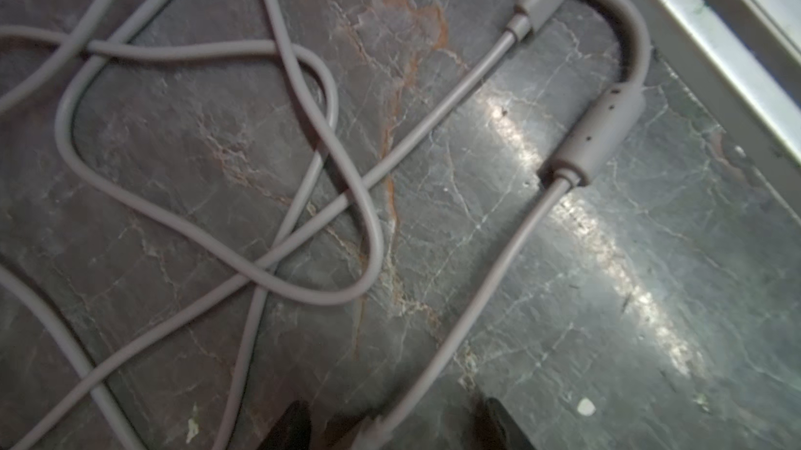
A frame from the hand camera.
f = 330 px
To face the metal rail near (763, 57) head-on, the arm should shift in its camera frame up.
Measured along the approach axis, the fingertips are short of the metal rail near (763, 57) by 4.2 cm.
Lining my fingers up with the metal rail near (763, 57) takes a sideways move of 10.6 cm to the right.
